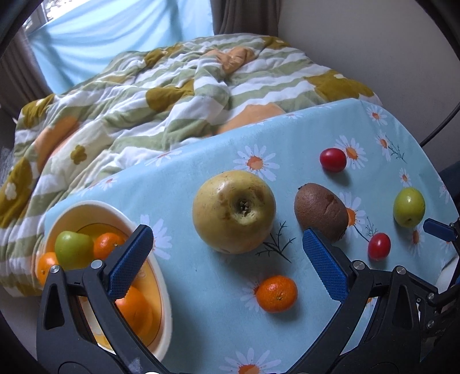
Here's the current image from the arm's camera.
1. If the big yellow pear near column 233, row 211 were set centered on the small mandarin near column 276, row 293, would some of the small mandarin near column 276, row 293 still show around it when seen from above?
no
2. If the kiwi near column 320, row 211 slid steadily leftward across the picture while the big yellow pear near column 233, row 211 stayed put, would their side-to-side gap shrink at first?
yes
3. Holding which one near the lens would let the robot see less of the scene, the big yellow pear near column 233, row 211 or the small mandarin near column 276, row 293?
the big yellow pear
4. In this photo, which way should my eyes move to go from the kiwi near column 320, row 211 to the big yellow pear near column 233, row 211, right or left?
left
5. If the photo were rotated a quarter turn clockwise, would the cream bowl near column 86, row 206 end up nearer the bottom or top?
top
